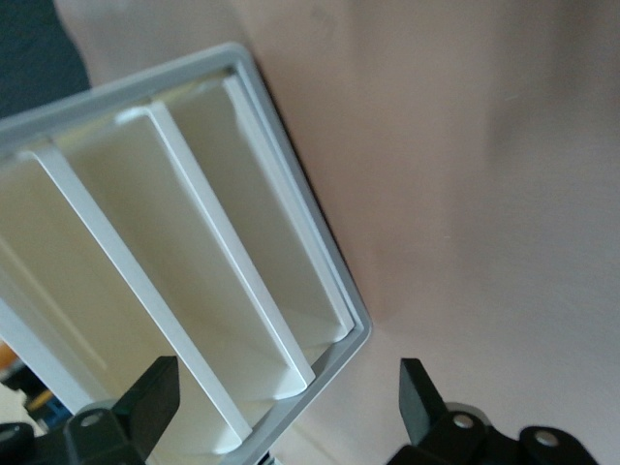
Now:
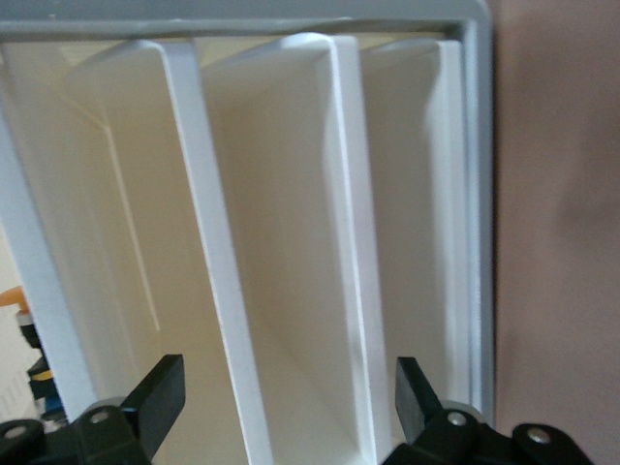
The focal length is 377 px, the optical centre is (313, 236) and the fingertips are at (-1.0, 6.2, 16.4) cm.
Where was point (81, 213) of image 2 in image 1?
[12, 289]
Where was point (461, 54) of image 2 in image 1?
[241, 83]
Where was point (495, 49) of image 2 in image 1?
[261, 72]
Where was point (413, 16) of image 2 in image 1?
[197, 73]
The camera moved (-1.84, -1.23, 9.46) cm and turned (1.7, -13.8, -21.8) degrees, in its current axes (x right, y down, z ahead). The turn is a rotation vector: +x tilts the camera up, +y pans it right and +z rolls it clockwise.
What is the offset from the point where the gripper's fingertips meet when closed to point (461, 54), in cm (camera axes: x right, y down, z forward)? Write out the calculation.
In image 1: (241, 83)
Lens distortion: small
Corrected for the turn = (241, 83) rotated by (-1.7, 13.8, 21.8) degrees = (390, 97)
Shift in x = 390 - 461 = -71 px
Pixels from centre = 390 - 313 = 77 px
Depth = (focal length · move right - pixels from centre · move ahead) / shift = (377 · (-1.84) - 77 · 9.46) / (-71) = (-693.68 - 728.42) / (-71) = -1422.1 / (-71) = 20.0 cm
Right of the camera ≈ 8.0 cm
Down from the camera ≈ -9.8 cm
From the fingertips = (right, down, depth) - fingertips = (8.0, -9.8, 20.0) - (-1.0, 6.2, 16.4) = (9.0, -16.0, 3.6) cm
If I closed now, would that point be between the fingertips? no
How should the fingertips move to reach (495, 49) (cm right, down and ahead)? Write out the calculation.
In image 1: (261, 72)
Lens distortion: small
Corrected for the turn = (261, 72) rotated by (-1.7, 13.8, 21.8) degrees = (413, 92)
Shift in x = 413 - 495 = -82 px
Pixels from centre = 413 - 313 = 100 px
Depth = (focal length · move right - pixels from centre · move ahead) / shift = (377 · (-1.84) - 100 · 9.46) / (-82) = (-693.68 - 946) / (-82) = -1639.68 / (-82) = 20.0 cm
Right of the camera ≈ 9.8 cm
Down from the camera ≈ -10.0 cm
From the fingertips = (right, down, depth) - fingertips = (9.8, -10.0, 20.0) - (-1.0, 6.2, 16.4) = (10.8, -16.2, 3.6) cm
If I closed now, would that point be between the fingertips? no
